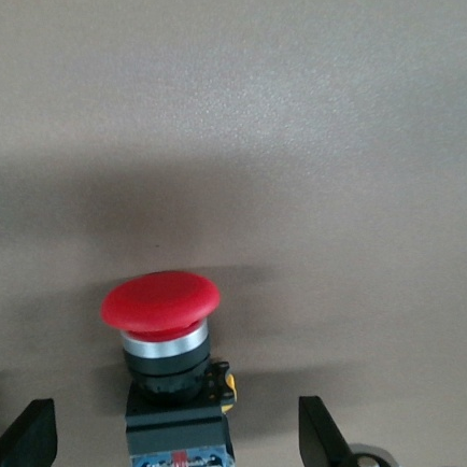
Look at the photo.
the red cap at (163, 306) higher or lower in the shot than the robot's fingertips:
Higher.
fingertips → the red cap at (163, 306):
5.7 centimeters.
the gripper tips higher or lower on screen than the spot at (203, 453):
Higher.
